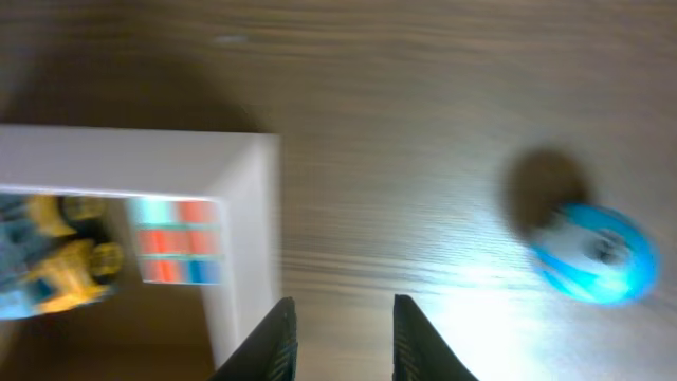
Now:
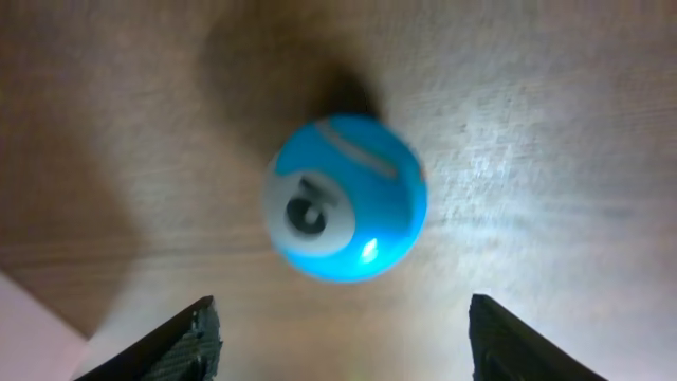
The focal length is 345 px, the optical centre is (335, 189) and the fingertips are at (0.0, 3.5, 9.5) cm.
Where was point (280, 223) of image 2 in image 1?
[576, 252]
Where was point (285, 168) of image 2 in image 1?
[585, 223]
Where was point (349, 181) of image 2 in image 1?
[631, 242]
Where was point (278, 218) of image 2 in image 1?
[572, 249]
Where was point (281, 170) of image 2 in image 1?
[582, 224]
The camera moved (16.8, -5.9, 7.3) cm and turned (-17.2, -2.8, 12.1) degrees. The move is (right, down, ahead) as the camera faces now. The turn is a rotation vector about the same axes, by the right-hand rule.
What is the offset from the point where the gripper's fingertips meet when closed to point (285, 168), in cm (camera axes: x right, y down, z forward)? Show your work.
In image 1: (585, 223)
Lens distortion: small
Without the rotation = (585, 223) rotated by (17.2, 2.8, -12.1) degrees = (613, 58)
Disparity in x = 613 − 285 = 328 px
Pixels from centre = 613 − 335 = 278 px
Depth = (focal length × move right − pixels from centre × move ahead) ÷ disparity = (345 × 16.8 − 278 × 7.3) ÷ 328 = (5796 − 2029.4) ÷ 328 = 3766.6 ÷ 328 = 11.5 cm
Right of the camera = (x − centre x) × depth ÷ focal length = (285 − 335) × 11.5 ÷ 345 = -1.7 cm
Down from the camera = (y − centre y) × depth ÷ focal length = (168 − 189) × 11.5 ÷ 345 = -0.7 cm
From the fingertips = (right, down, depth) − fingertips = (-1.7, -0.7, 11.5) − (0.0, 3.5, 9.5) = (-1.7, -4.2, 2.0) cm
Would the fingertips close on that exact spot? no
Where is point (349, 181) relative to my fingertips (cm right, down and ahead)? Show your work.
In image 1: (631, 242)
Lens distortion: small
Without the rotation = (631, 242) rotated by (17.2, 2.8, -12.1) degrees = (664, 68)
Disparity in x = 664 − 349 = 315 px
Pixels from centre = 664 − 335 = 329 px
Depth = (focal length × move right − pixels from centre × move ahead) ÷ disparity = (345 × 16.8 − 329 × 7.3) ÷ 315 = (5796 − 2401.7) ÷ 315 = 3394.3 ÷ 315 = 10.8 cm
Right of the camera = (x − centre x) × depth ÷ focal length = (349 − 335) × 10.8 ÷ 345 = 0.4 cm
Down from the camera = (y − centre y) × depth ÷ focal length = (181 − 189) × 10.8 ÷ 345 = -0.3 cm
From the fingertips = (right, down, depth) − fingertips = (0.4, -0.3, 10.8) − (0.0, 3.5, 9.5) = (0.4, -3.8, 1.3) cm
Would the fingertips close on that exact spot? no
